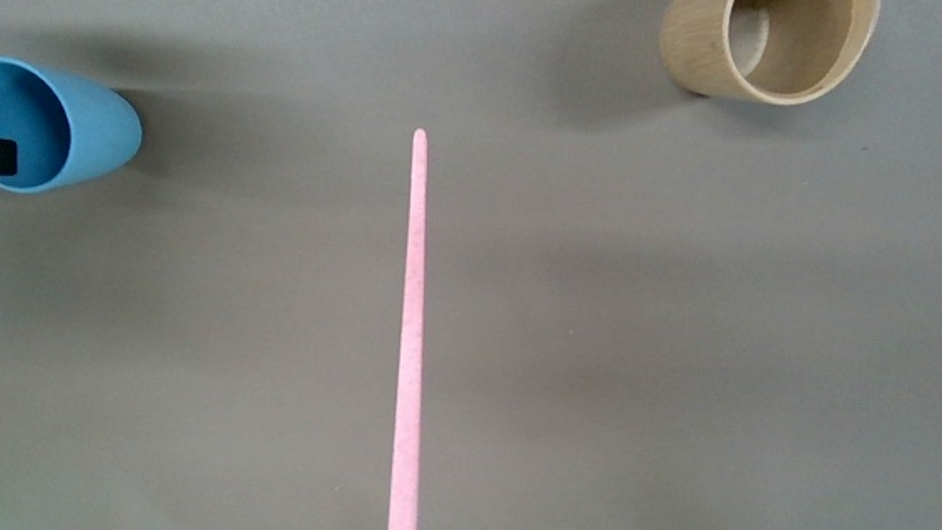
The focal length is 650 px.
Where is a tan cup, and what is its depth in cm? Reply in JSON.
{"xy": [770, 29], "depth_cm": 43.7}
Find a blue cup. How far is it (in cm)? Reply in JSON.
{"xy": [75, 117], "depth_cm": 38.8}
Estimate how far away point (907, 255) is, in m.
0.51
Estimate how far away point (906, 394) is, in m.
0.56
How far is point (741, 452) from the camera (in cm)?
58.9
